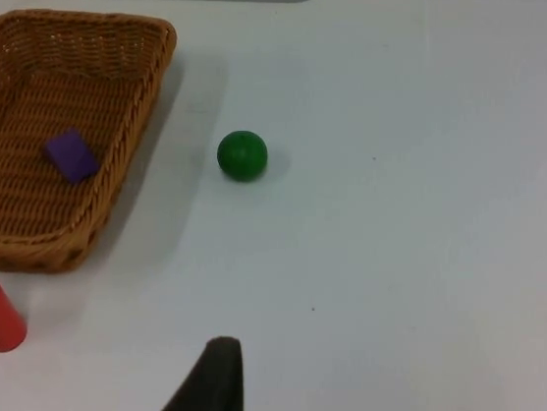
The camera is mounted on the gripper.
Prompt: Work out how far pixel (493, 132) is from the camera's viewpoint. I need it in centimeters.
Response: About 57.0 cm from the camera.

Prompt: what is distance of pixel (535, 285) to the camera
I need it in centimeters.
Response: Close to 45.3 cm.

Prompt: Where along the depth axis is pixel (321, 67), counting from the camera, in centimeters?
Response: 64.9 cm, roughly.

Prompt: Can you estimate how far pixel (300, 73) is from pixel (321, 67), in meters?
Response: Just about 0.025 m.

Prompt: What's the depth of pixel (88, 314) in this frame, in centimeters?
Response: Maybe 44.8 cm.

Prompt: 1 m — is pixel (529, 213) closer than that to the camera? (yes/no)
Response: yes

